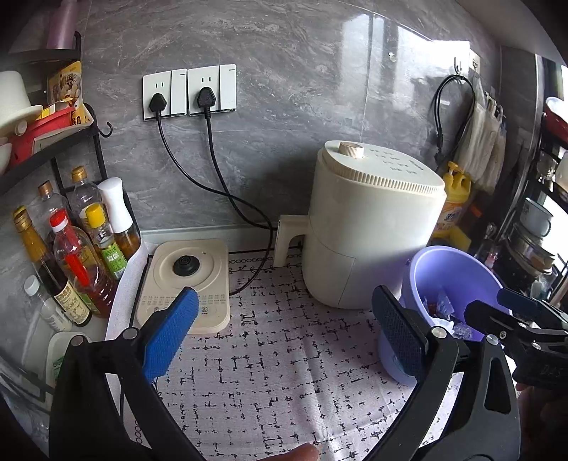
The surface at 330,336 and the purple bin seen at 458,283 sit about 0.24 meters from each other.
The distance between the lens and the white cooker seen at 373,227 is 0.26 meters.
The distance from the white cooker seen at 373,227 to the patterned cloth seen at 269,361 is 0.25 meters.
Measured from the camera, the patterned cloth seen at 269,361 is 0.29 meters away.
